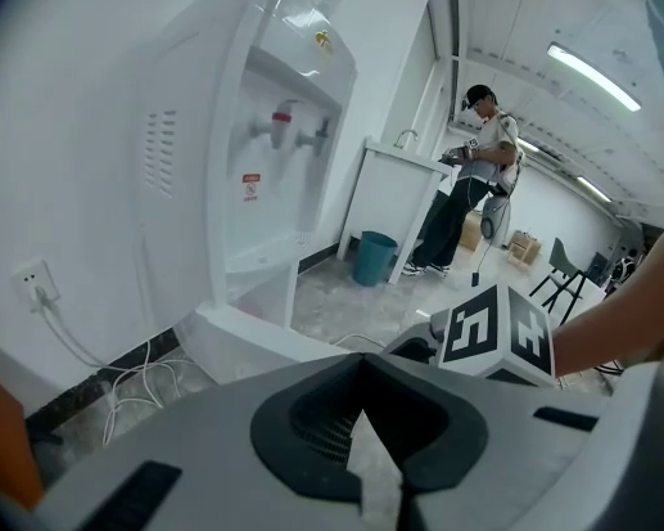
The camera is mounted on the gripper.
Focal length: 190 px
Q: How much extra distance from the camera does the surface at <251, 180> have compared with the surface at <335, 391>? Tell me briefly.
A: 20.2 cm farther.
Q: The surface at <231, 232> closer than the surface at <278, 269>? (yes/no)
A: yes
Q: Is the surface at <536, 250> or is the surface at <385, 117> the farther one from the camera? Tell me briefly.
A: Probably the surface at <536, 250>.
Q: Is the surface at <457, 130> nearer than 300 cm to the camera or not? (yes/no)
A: no
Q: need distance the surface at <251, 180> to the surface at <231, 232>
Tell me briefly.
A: Roughly 8.5 cm.
